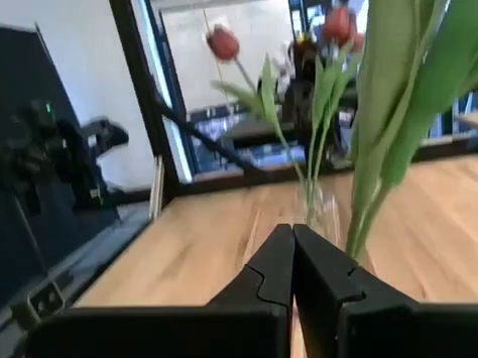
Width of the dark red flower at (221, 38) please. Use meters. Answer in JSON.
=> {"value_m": 0.036}
